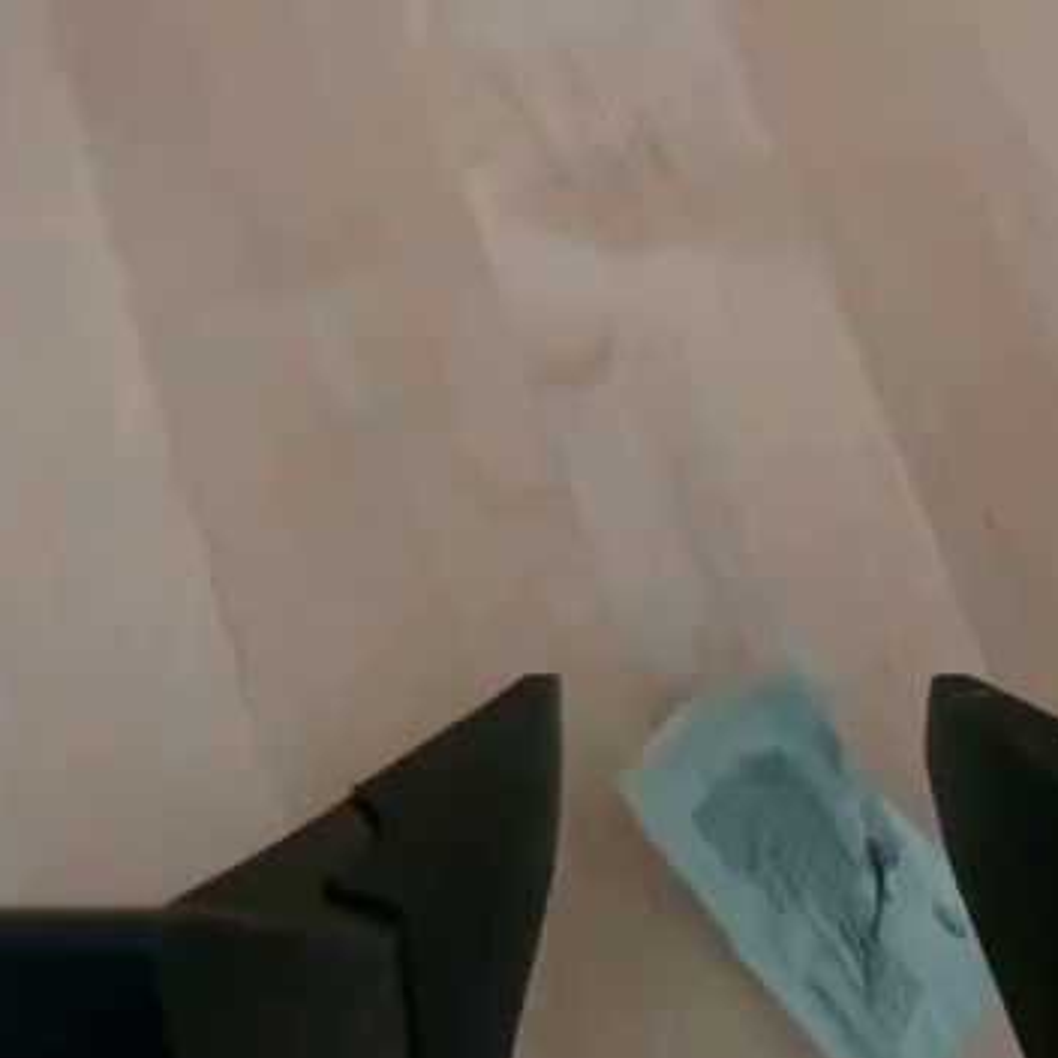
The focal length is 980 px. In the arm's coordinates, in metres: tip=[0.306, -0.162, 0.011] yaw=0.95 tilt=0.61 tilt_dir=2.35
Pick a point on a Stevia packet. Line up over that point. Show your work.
Stevia packet: at (801, 870)
Spot straight below the gripper: (709, 724)
Offset right in the picture ≈ 0.011 m
Offset up in the picture ≈ -0.018 m
Picture right, in the arm's axes = (cos(yaw), sin(yaw)) = (cos(0.95), sin(0.95)) = (0.582, 0.813)
Picture up, in the arm's axes = (-sin(yaw), cos(yaw)) = (-0.813, 0.582)
Move = offset right × picture right + offset up × picture up = 0.011 × (0.582, 0.813) + (-0.018) × (-0.813, 0.582) = (0.021, -0.002) m
Target = tip + move = (0.306, -0.162) + (0.021, -0.002) = (0.327, -0.164) m
Distance to move = √(0.021² + (-0.002)²) = 0.021 m
Lined up already (within 0.02 m)? 0.021 ≥ 0.02, so no
